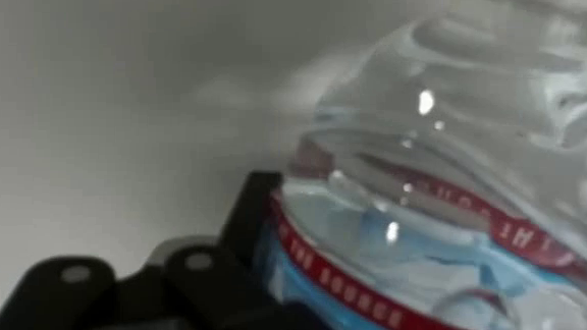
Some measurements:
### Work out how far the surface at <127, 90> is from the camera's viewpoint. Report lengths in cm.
17.3

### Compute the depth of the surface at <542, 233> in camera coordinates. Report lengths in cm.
13.5

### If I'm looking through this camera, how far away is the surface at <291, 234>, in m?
0.139

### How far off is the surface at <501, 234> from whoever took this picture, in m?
0.134

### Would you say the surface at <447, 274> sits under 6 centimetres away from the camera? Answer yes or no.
no

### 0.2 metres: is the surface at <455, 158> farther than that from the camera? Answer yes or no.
no

